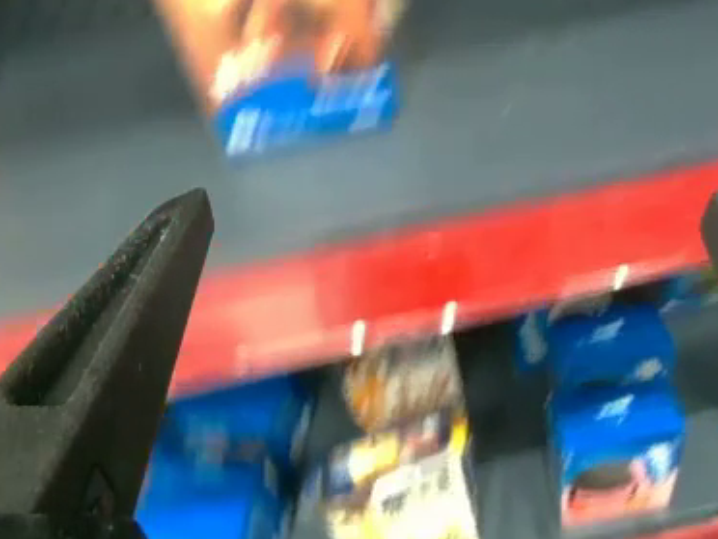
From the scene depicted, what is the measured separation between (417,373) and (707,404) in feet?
0.910

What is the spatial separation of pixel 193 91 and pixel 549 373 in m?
0.357

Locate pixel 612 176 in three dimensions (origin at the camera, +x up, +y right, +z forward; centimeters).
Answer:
(3.7, 10.2, 24.4)

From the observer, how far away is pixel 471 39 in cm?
33.6

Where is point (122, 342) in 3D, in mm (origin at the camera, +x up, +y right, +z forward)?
(-10, -32, 90)

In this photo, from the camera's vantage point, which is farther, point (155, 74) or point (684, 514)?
point (684, 514)

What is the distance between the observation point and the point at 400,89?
316 mm

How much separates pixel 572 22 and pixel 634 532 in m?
0.412

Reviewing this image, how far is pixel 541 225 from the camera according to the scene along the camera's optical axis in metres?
0.241

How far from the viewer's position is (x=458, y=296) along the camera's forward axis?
0.254m

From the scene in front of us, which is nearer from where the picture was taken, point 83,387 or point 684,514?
point 83,387

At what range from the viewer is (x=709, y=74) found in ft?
0.896

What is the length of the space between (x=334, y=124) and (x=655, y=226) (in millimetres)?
148

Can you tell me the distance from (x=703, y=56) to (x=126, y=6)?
38.4cm

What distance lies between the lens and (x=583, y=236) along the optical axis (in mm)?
244

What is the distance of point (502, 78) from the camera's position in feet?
0.999

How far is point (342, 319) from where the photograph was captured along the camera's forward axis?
0.258 meters

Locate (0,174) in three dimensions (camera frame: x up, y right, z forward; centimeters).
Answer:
(4.9, -18.5, 33.7)

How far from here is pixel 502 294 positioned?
0.254 metres

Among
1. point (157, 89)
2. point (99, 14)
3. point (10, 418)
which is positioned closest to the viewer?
point (10, 418)

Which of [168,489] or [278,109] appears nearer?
[278,109]

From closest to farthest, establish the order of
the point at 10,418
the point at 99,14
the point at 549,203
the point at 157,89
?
the point at 10,418
the point at 549,203
the point at 157,89
the point at 99,14

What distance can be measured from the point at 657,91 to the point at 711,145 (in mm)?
43
